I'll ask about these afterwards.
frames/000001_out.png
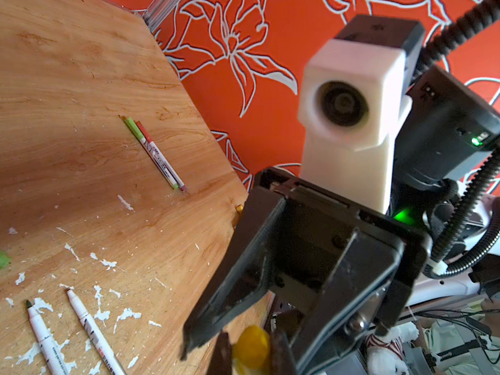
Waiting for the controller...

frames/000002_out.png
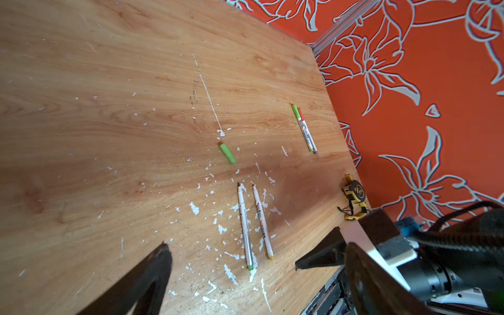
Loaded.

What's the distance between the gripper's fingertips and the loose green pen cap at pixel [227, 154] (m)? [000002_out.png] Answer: 0.250 meters
